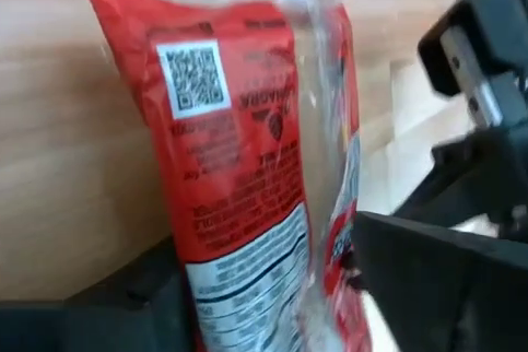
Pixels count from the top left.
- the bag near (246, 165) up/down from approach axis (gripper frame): 30 mm up
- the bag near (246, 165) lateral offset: 11 mm to the left
